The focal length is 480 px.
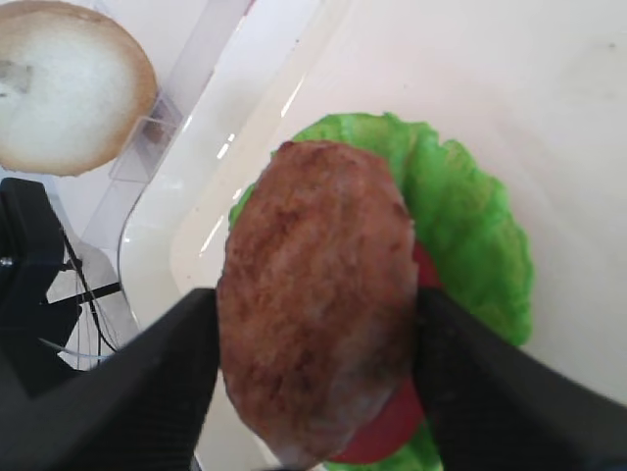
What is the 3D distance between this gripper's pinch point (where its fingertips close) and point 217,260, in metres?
0.13

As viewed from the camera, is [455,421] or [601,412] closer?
[601,412]

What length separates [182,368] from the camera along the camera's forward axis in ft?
0.31

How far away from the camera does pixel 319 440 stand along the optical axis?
0.10 m

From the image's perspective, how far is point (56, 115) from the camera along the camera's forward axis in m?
0.25

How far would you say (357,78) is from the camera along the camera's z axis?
0.20 meters

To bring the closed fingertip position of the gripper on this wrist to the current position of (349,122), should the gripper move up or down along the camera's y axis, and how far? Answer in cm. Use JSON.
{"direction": "up", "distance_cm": 5.9}

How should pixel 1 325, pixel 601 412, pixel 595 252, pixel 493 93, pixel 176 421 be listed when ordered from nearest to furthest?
1. pixel 601 412
2. pixel 176 421
3. pixel 595 252
4. pixel 493 93
5. pixel 1 325

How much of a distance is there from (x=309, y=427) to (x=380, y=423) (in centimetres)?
3.3

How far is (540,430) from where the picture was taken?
0.06 meters

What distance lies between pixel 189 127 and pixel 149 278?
0.277 feet

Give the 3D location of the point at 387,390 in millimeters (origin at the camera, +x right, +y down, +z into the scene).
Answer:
(16, 38, 109)

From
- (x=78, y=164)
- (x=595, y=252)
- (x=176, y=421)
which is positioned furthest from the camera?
(x=78, y=164)

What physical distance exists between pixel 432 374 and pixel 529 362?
2.7cm

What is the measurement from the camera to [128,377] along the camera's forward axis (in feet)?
0.25

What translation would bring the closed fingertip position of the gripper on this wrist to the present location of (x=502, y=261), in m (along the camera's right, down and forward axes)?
(0.050, -0.014, 0.006)

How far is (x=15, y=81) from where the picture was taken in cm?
23.0

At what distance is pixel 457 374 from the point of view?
0.298 ft

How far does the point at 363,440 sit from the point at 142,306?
0.15 metres

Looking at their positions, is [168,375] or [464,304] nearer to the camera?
[168,375]

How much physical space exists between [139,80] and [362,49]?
0.14 meters

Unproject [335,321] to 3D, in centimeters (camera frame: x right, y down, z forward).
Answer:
(0.4, 2.2, 10.2)

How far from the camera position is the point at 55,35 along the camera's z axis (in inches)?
8.97

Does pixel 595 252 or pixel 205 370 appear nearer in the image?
pixel 205 370

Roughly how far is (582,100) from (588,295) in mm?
55

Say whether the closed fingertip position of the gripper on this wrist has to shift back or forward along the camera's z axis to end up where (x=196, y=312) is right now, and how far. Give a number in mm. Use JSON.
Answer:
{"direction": "back", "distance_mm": 21}

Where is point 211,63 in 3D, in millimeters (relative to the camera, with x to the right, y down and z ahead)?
(-55, -83, 253)
